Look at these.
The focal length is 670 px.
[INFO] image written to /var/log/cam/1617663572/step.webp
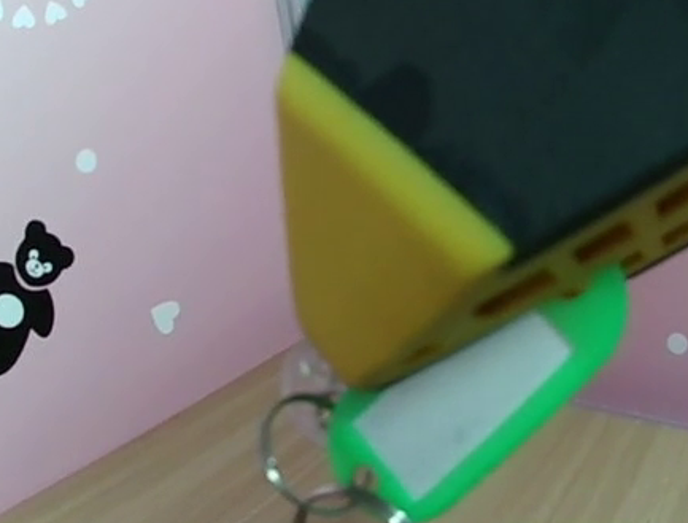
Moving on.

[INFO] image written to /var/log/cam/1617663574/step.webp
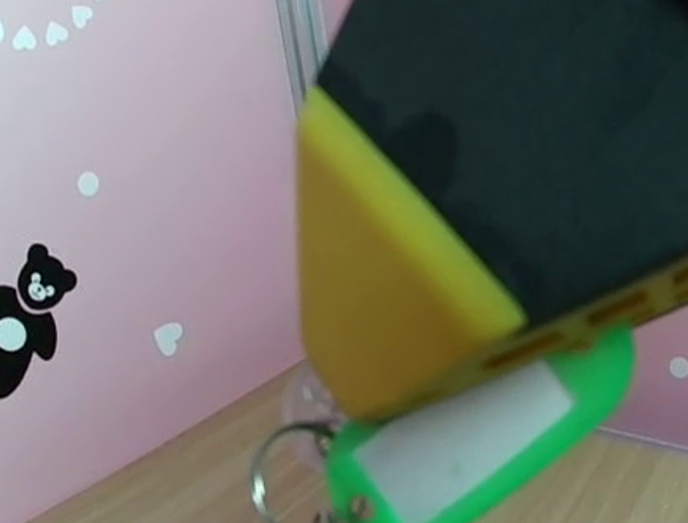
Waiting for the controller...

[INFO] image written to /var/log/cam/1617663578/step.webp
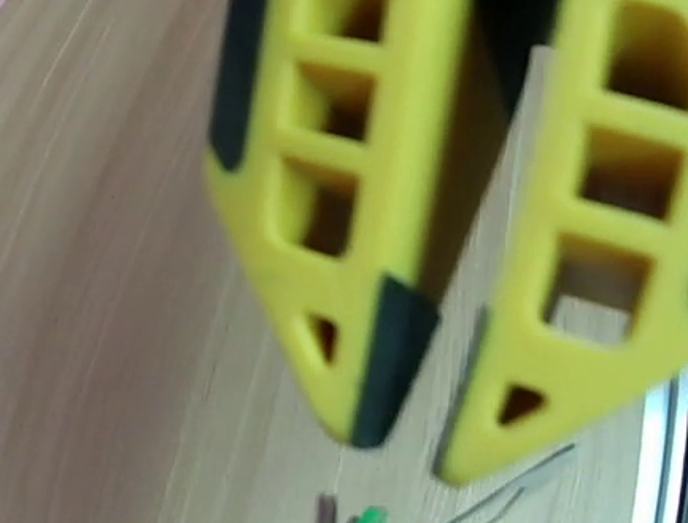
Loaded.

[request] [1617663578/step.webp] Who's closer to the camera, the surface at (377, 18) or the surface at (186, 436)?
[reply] The surface at (377, 18).
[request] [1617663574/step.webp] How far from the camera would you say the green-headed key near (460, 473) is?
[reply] 3.2 inches.
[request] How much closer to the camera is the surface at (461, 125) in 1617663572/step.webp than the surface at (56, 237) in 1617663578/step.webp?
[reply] 17.3 inches.
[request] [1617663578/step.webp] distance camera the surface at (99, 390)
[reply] 17.1 inches.
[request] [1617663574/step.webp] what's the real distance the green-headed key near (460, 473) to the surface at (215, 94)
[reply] 27.0 inches.
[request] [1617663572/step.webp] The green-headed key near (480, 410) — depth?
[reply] 3.2 inches.
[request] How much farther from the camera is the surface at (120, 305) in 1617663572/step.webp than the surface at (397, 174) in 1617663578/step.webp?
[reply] 23.0 inches.
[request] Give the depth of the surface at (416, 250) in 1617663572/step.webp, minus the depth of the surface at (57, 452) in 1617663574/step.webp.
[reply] -20.9 inches.
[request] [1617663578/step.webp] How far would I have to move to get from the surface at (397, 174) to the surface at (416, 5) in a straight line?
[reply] 0.7 inches.
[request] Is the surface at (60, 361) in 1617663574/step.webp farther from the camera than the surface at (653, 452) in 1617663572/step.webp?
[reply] Yep.
